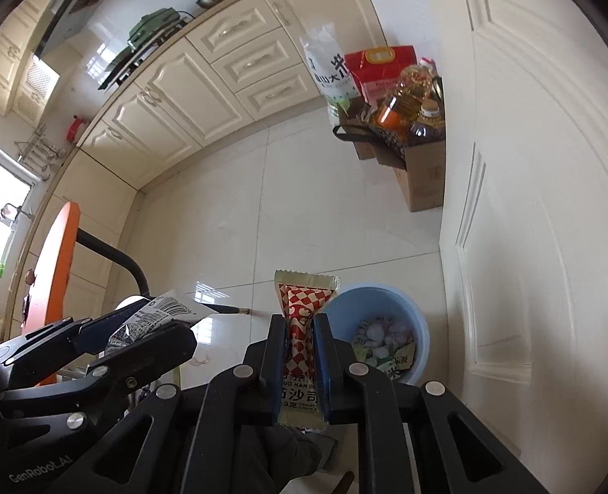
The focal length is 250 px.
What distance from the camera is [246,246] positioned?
108.2 centimetres

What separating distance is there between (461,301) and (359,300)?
0.24 m

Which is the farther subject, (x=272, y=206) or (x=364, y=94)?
(x=272, y=206)

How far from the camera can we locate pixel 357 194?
0.96 meters

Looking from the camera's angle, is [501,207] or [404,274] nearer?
[501,207]

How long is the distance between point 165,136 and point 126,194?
0.72 m

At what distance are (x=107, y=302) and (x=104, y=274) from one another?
0.682ft

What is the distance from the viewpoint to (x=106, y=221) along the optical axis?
149.9cm

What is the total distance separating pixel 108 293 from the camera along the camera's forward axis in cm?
142.5

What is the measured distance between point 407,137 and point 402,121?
0.212ft

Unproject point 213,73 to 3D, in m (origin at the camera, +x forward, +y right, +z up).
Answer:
(1.035, -0.466, 0.925)

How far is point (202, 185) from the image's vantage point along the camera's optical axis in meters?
1.45

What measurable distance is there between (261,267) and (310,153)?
59.7 centimetres

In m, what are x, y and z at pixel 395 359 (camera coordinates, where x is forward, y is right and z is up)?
(0.576, 0.241, -0.291)

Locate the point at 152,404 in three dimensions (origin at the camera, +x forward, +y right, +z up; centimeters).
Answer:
(5.4, -4.6, -4.7)

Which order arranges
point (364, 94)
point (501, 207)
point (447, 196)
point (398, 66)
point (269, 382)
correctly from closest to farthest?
point (269, 382) < point (501, 207) < point (447, 196) < point (398, 66) < point (364, 94)

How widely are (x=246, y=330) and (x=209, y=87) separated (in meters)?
1.26

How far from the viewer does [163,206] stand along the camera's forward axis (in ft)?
5.22

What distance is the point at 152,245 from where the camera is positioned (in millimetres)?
1449

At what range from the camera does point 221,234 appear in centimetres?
118.1

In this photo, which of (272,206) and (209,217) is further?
(209,217)

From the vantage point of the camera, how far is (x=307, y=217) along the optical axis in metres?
1.01

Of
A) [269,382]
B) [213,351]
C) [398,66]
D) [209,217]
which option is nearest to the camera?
[269,382]
